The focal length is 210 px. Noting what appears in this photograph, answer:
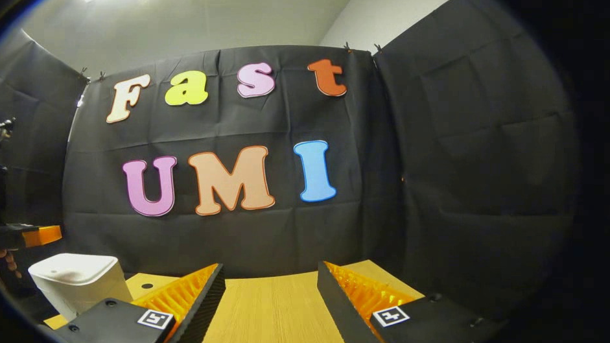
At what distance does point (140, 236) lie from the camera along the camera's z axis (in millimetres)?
831

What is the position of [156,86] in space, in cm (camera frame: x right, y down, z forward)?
(-85.9, -62.4, 97.2)

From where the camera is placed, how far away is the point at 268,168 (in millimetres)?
1027

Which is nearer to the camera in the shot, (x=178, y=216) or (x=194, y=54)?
(x=178, y=216)

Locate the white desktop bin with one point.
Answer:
(78, 283)

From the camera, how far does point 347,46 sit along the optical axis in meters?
1.29

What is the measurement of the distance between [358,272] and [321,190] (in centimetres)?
49.8

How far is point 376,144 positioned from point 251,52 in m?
0.98

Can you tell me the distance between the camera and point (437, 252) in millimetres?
897

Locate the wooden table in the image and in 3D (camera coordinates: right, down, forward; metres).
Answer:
(272, 318), at (-0.083, 0.558, 0.554)

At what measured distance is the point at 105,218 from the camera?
0.78 meters

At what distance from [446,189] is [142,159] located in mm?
1575

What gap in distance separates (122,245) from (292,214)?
0.99 meters

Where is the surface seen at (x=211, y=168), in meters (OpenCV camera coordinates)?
(-0.453, -0.025, 0.968)

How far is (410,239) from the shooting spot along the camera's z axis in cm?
110.8

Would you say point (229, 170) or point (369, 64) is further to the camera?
point (369, 64)

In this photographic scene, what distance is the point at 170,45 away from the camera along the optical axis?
74.06 inches

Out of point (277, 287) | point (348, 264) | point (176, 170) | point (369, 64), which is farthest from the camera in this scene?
point (369, 64)

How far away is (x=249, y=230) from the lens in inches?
37.87
